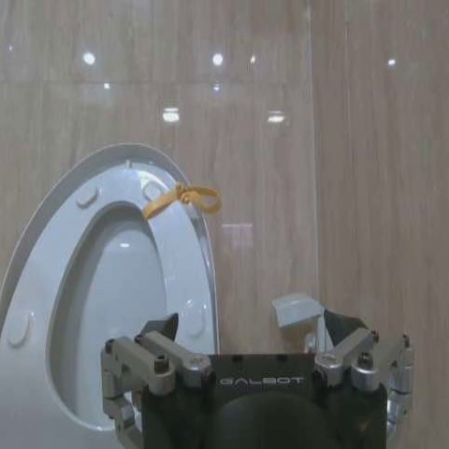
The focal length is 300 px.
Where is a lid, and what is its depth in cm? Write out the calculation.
Pixel: (98, 298)
Opposite edges: (0, 296), (215, 296)
Apparent span = 215 - 0 = 215 px
Real span: about 40.7 cm
Distance from the camera = focal length * real span / apparent span = 300 * 40.7 / 215 = 56.8 cm
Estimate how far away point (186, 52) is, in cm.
94.8
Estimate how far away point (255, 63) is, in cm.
96.2
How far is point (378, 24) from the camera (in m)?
0.568
